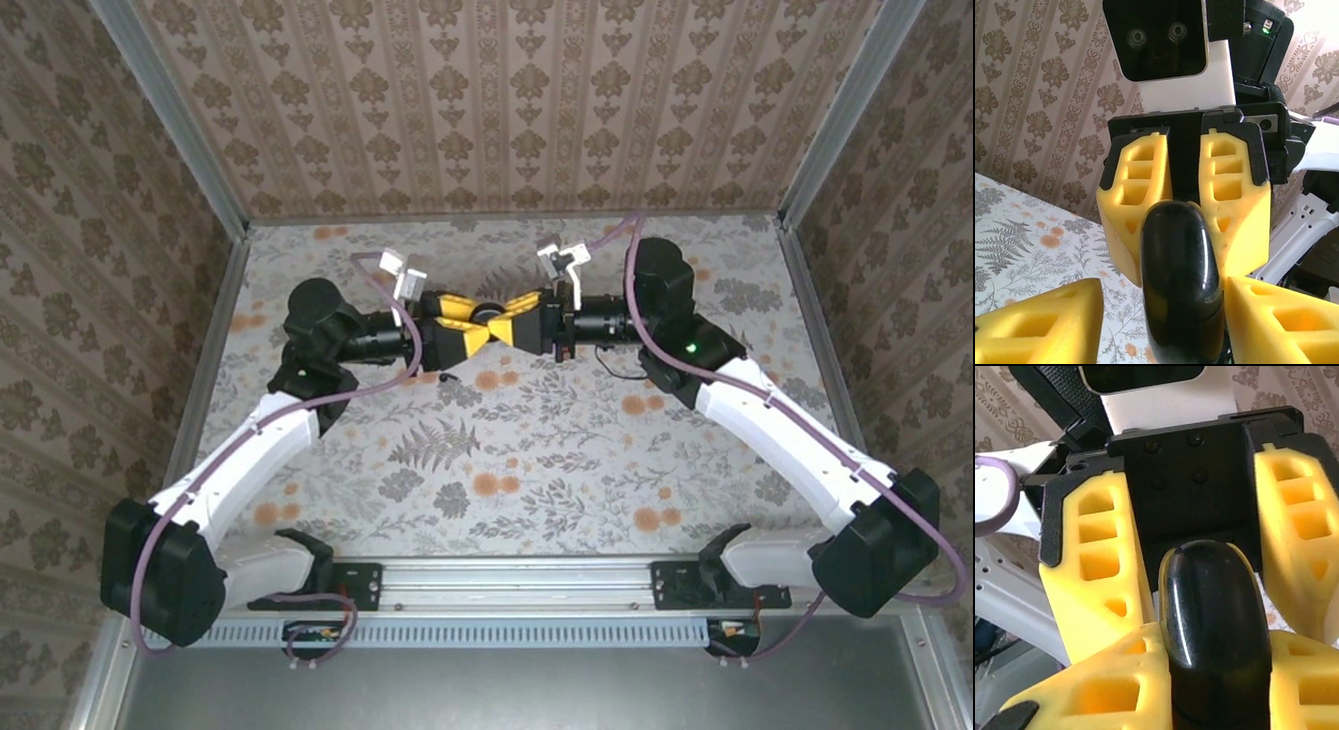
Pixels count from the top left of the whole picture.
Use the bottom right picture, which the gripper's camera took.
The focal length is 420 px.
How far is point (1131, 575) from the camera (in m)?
0.11
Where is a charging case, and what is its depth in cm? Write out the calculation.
Location: (1214, 621)
Opposite edges: (1168, 653), (1270, 639)
Size in the image = sqrt((1270 - 1168)^2 + (653 - 639)^2) = 103 px
Real size ≈ 1.9 cm
Depth = focal length * real size / size in the image = 420 * 1.9 / 103 = 7.7 cm
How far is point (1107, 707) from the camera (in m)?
0.07
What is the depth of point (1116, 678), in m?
0.07
